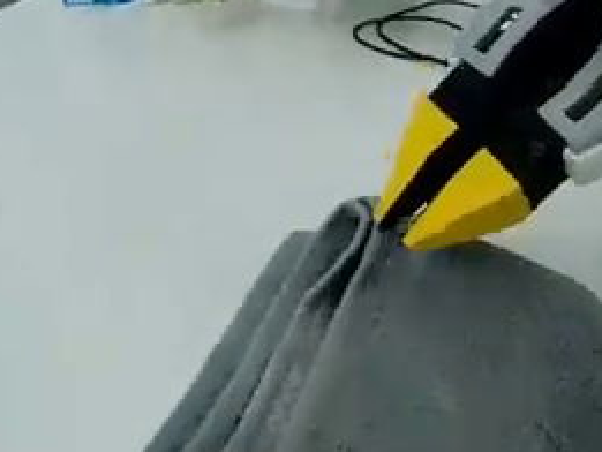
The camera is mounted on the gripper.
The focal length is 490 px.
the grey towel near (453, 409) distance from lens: 0.136 m
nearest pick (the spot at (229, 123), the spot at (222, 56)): the spot at (229, 123)
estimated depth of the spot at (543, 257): 0.279 m
